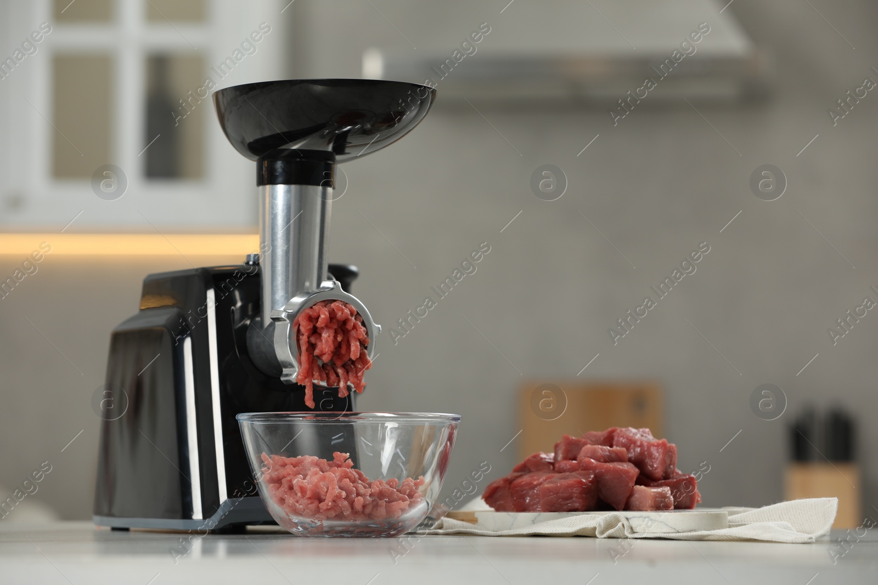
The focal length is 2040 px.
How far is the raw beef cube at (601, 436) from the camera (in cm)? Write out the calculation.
Edges: (582, 435), (613, 439)
Real span ~ 2.8 cm
Span in the image = sqrt((613 - 582)**2 + (439 - 435)**2) = 31 px
Depth = focal length * real span / span in the image = 2040 * 2.8 / 31 = 184.3 cm
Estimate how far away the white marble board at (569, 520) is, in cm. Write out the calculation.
Edges: (456, 522), (727, 522)
Real span ~ 22.4 cm
Span in the image = 727 - 456 = 271 px
Depth = focal length * real span / span in the image = 2040 * 22.4 / 271 = 168.6 cm
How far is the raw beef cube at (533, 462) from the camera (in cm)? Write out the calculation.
Edges: (514, 467), (554, 463)
Real span ~ 3.6 cm
Span in the image = sqrt((554 - 514)**2 + (467 - 463)**2) = 40 px
Depth = focal length * real span / span in the image = 2040 * 3.6 / 40 = 183.6 cm
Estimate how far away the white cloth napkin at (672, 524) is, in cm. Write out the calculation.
Edges: (437, 521), (835, 518)
Real span ~ 33.0 cm
Span in the image = sqrt((835 - 437)**2 + (521 - 518)**2) = 398 px
Depth = focal length * real span / span in the image = 2040 * 33.0 / 398 = 169.1 cm
